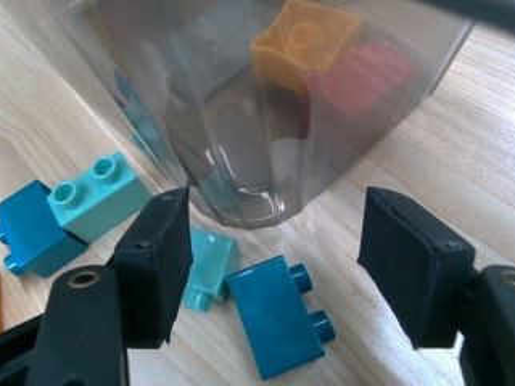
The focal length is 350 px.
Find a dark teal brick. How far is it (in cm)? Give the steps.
Position in the image: (279, 314)
Edges: (262, 263), (301, 363)
Size in the image = sqrt((301 - 262)^2 + (363 - 263)^2) = 107 px
True size ≈ 3.1 cm
Distance from the camera = focal length * true size / size in the image = 350 * 3.1 / 107 = 10.1 cm
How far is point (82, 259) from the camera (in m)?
0.135
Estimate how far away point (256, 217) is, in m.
0.130
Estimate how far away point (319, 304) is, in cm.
11.7
